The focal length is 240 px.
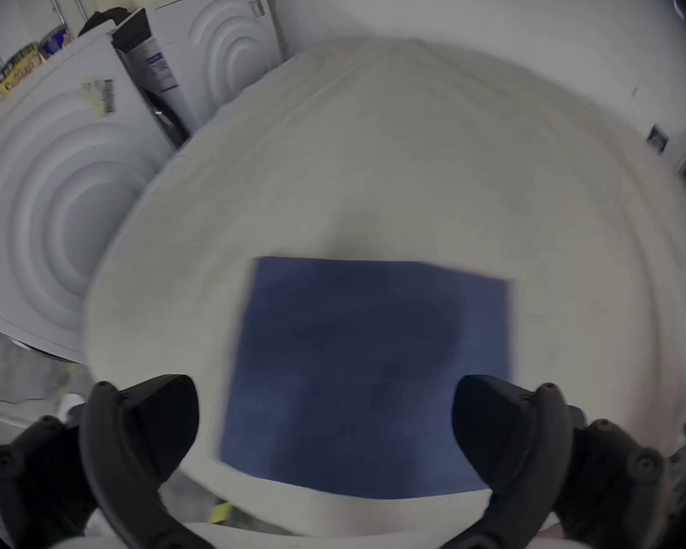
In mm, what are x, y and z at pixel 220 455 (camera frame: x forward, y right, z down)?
(154, -101, 159)

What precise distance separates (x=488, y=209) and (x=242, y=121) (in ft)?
1.39

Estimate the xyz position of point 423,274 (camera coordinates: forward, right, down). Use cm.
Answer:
(20.8, 7.1, 0.1)

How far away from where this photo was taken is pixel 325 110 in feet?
1.13

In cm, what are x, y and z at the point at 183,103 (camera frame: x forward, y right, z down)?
(41.5, -39.4, -42.7)

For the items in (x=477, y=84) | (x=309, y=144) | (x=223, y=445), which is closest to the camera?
(x=223, y=445)

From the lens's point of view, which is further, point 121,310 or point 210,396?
point 121,310

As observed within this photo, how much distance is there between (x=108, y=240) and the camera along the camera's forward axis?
1.106 feet

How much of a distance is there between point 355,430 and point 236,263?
18.9cm

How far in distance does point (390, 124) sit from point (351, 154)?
0.10 m

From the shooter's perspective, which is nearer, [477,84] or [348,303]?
[348,303]

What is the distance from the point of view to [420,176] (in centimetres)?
26.4

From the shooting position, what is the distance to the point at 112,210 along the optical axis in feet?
1.09

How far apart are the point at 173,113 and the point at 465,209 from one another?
0.70 metres

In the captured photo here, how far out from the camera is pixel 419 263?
21.7 cm

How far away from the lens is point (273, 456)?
156mm

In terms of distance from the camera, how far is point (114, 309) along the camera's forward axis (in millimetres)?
214

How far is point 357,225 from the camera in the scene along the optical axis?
243 mm

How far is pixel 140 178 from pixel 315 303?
512mm

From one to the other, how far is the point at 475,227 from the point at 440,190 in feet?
0.19

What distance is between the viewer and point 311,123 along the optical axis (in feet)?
1.08

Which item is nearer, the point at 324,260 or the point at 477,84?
the point at 324,260

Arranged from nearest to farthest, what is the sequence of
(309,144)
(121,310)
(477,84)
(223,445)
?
1. (223,445)
2. (121,310)
3. (309,144)
4. (477,84)
